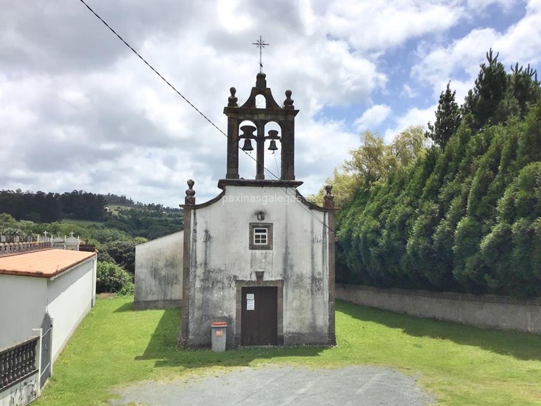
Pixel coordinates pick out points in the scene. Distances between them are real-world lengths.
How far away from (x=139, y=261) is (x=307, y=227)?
42.9 feet

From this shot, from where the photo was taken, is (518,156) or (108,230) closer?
(518,156)

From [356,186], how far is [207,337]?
27496 millimetres

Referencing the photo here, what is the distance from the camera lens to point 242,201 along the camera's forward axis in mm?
14749

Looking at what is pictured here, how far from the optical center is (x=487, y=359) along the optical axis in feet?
42.9

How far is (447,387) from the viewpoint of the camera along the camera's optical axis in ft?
33.1

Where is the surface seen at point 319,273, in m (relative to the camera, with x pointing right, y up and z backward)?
(1.67, -2.43, -14.85)

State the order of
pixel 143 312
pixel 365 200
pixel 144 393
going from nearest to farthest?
1. pixel 144 393
2. pixel 143 312
3. pixel 365 200

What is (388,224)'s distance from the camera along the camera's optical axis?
22.2 metres

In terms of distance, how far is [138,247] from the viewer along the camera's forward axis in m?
24.5

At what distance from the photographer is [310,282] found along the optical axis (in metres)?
14.8

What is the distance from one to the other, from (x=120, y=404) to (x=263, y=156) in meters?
9.07

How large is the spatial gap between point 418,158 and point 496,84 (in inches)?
294

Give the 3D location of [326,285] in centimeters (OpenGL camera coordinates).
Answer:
(191, -283, -1484)

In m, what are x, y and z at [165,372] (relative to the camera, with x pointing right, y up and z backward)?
(-2.80, -4.51, -11.57)

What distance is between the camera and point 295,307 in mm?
14683

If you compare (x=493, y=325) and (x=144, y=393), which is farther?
(x=493, y=325)

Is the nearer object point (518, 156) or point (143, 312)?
point (518, 156)

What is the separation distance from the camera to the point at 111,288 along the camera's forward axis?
1253 inches

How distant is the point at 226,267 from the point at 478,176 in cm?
1063

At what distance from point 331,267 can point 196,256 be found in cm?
461

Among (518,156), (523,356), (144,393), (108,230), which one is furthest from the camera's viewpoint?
(108,230)

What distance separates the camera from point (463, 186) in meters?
18.2
